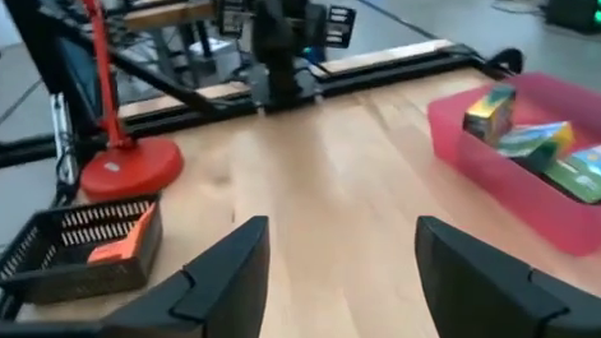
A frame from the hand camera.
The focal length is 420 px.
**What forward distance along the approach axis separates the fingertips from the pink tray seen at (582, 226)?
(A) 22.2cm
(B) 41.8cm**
A

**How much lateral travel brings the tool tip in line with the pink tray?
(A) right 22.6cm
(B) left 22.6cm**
A

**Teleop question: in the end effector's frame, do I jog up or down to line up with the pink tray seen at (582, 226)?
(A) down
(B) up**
A

